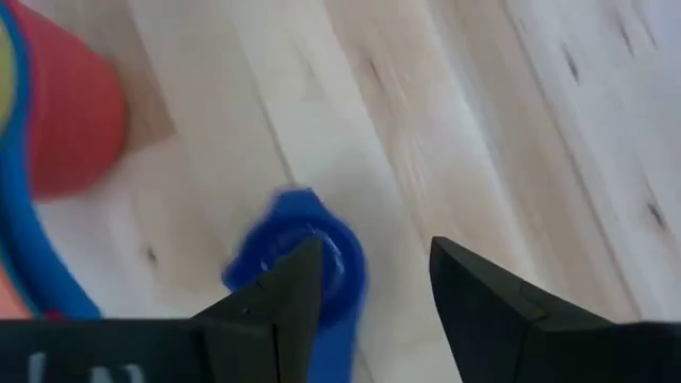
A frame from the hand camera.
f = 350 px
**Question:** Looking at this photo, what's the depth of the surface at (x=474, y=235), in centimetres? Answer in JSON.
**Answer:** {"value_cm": 15.4}

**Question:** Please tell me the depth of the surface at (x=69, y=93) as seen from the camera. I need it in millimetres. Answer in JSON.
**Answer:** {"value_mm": 125}

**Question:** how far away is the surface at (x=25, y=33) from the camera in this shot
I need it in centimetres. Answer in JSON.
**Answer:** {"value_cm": 10.8}

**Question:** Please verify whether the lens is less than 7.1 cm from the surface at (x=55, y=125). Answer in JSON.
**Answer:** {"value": false}

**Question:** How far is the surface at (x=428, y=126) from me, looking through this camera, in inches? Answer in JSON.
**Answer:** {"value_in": 6.1}

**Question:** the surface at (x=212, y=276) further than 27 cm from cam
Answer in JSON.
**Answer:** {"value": false}

